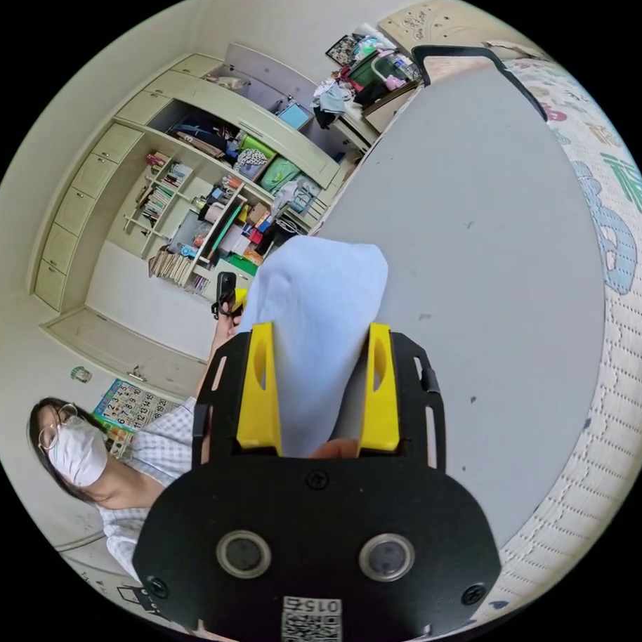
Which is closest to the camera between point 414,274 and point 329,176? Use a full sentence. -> Between point 414,274 and point 329,176, the one that comes first in depth is point 414,274.
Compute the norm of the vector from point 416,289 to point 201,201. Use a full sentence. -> The straight-line distance between point 416,289 and point 201,201 is 2778 mm.
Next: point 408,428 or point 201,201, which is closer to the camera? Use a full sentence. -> Depth-wise, of point 408,428 and point 201,201, the nearer is point 408,428.
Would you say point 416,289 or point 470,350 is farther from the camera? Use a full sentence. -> Of the two, point 416,289 and point 470,350, the farther is point 416,289.
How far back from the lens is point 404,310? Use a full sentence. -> From where the picture was taken, point 404,310 is about 158 mm away.
